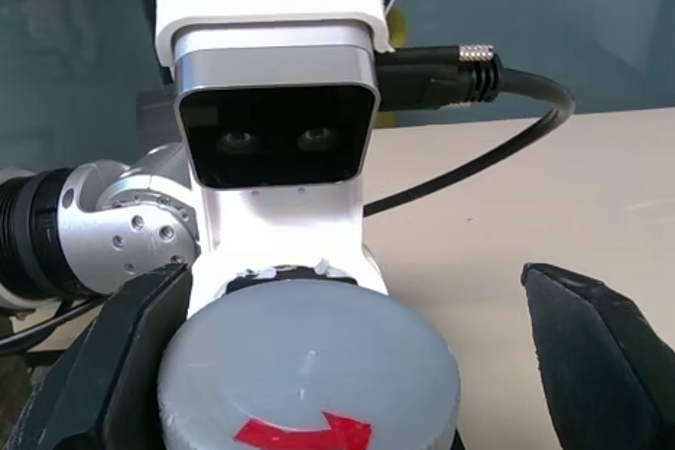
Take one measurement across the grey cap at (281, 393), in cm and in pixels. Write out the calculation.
Real span ≈ 5.1 cm
Edge pixels: (159, 376), (455, 418)
Span in pixels = sqrt((455 - 159)^2 + (418 - 376)^2) = 299 px
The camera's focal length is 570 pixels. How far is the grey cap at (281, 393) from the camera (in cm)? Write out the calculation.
Distance from the camera = focal length * real span / span in pixels = 570 * 5.1 / 299 = 9.7 cm
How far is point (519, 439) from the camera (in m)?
0.30
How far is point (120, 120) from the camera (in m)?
1.12
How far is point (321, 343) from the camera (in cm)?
10.6
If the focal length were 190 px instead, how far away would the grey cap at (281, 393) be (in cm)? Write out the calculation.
Distance from the camera = focal length * real span / span in pixels = 190 * 5.1 / 299 = 3.2 cm
